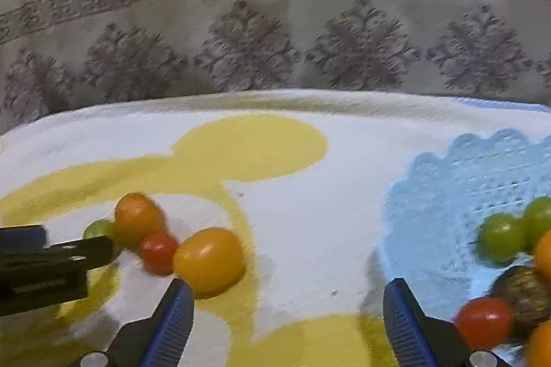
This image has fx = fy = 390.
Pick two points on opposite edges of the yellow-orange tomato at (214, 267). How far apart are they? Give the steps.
Real size ≈ 3.7 cm
Edges: (190, 236), (229, 286)
Size in the image = sqrt((229 - 190)^2 + (286 - 236)^2) = 63 px
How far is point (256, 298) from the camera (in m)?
0.214
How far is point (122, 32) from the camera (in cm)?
47.5
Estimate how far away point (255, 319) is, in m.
0.203
